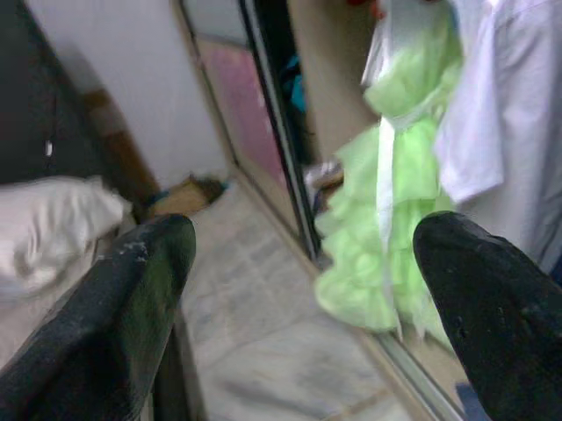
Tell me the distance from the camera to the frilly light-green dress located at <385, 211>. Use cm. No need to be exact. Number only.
62
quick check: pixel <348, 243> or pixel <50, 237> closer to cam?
pixel <348, 243>
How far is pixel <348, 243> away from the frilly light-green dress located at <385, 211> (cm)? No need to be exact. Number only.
11
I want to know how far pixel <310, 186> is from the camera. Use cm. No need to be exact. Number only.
96
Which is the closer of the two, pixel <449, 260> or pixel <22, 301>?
pixel <449, 260>
